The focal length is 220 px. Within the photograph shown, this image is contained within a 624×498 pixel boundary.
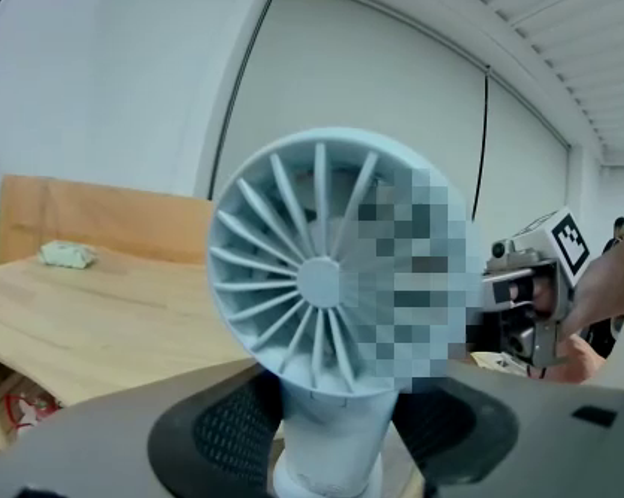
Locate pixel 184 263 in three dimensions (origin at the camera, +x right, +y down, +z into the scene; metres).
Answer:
(-0.519, 0.058, 0.857)

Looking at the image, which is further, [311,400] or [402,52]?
[402,52]

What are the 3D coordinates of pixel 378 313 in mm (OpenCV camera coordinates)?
(18, 18, 58)

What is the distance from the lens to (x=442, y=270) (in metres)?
0.05

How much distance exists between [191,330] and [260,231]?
46.2 cm

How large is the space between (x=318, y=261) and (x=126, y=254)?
1049 millimetres

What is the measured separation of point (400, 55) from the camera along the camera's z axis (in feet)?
3.72

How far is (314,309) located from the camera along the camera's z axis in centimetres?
6.5

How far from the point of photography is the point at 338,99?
3.671 ft

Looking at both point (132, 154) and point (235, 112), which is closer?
point (132, 154)

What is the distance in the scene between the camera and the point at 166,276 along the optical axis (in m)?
0.68

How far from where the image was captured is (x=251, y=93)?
1.03 m

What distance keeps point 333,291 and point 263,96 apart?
1.30 meters

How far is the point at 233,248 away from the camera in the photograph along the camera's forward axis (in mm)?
71

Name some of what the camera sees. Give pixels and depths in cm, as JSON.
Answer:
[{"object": "small pale blue-white fan", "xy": [323, 267], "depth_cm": 6.2}]

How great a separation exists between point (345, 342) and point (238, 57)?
4.409 ft

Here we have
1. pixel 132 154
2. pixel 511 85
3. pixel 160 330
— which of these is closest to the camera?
pixel 160 330

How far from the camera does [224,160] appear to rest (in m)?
1.06
